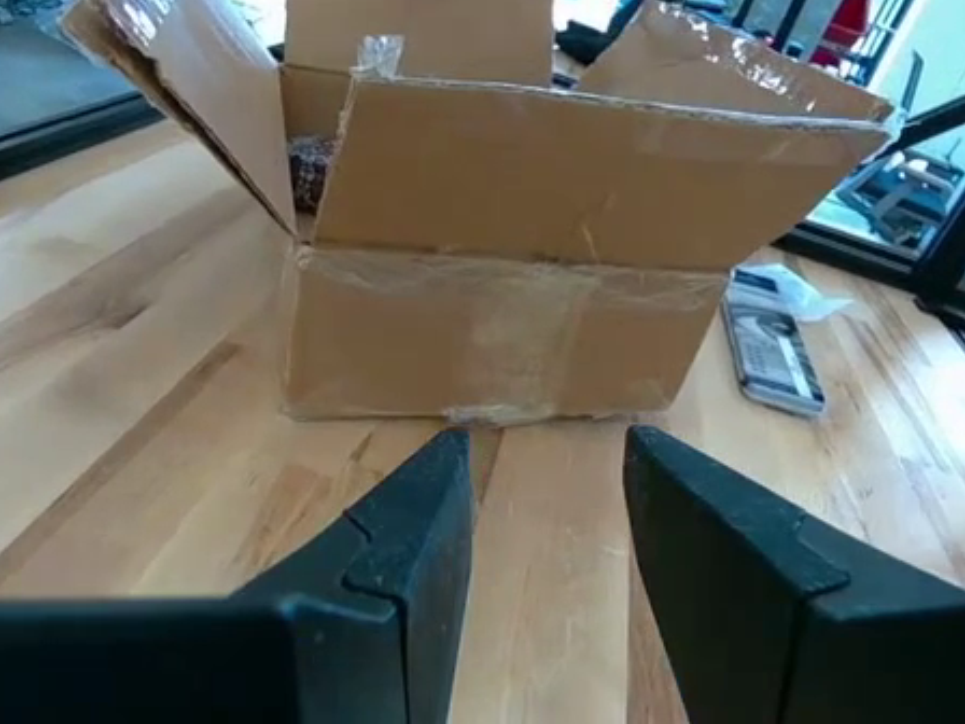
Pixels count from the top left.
Input: How far am I from the box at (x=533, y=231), measured at the fingertips, in centimetres? No need to be exact. Number only.
Output: 19
